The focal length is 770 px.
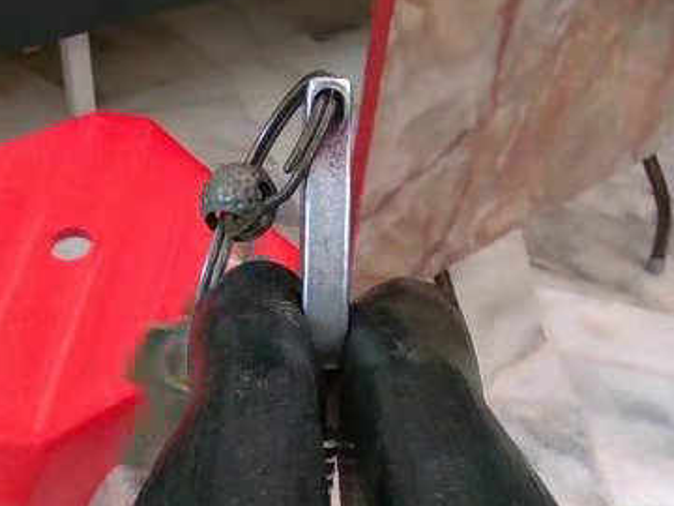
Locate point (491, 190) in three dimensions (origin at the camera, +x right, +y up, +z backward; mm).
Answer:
(165, 67, -840)

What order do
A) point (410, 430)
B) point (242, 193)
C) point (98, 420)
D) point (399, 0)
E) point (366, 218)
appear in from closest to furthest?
1. point (410, 430)
2. point (242, 193)
3. point (98, 420)
4. point (399, 0)
5. point (366, 218)

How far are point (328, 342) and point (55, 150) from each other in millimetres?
569

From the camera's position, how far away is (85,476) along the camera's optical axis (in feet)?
1.490

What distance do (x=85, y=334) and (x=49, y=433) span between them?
0.076 m

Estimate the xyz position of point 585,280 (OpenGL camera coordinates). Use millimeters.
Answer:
(391, -44, -1243)

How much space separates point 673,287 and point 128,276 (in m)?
1.006

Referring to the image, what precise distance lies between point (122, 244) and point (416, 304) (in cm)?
47.6

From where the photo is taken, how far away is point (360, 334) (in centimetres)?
8.6

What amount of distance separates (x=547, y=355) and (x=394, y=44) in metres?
0.671

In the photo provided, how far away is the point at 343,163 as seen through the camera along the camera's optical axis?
94 mm

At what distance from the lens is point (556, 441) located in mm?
1015

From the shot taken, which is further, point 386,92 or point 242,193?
point 386,92

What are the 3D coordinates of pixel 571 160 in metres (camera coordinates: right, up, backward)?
(0.280, 0.110, -0.945)

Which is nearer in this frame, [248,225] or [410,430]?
[410,430]

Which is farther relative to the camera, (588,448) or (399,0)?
(588,448)

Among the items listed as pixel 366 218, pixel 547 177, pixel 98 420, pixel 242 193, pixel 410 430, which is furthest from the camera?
pixel 547 177

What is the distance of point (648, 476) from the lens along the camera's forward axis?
0.997 m

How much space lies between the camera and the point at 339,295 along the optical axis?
9.0 cm

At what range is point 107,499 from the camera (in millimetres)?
484

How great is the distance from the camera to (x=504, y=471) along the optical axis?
64mm

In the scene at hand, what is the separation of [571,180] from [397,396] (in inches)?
37.85

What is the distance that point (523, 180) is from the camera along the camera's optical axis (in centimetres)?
88.3
